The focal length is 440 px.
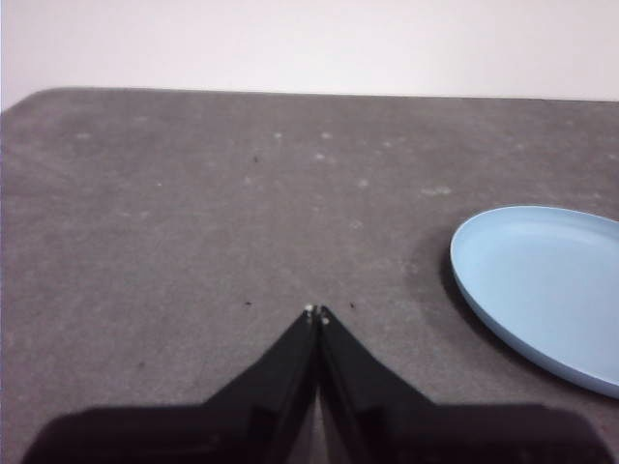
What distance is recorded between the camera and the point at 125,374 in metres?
0.254

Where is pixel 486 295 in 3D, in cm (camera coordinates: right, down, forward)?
(12.4, 4.6, 32.5)

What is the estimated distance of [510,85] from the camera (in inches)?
31.01

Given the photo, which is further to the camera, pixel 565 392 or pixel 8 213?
pixel 8 213

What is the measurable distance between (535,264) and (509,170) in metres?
0.205

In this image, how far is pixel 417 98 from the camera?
0.766 metres

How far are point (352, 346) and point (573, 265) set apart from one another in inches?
12.92

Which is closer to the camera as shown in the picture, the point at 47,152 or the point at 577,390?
the point at 577,390

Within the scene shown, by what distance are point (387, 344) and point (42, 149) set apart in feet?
1.478

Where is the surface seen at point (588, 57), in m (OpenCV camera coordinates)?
(0.475, -0.308, 0.770)

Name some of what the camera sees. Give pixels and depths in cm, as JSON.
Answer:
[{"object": "plate", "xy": [541, 284], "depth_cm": 34.0}]

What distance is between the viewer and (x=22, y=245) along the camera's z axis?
0.350 metres

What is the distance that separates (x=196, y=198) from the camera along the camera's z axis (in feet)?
1.405

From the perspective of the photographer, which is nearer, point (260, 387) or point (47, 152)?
point (260, 387)

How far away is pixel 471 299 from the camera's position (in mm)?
298

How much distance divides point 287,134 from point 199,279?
31.3cm

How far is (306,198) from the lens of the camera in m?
0.442

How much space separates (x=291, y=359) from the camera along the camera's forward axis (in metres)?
0.097
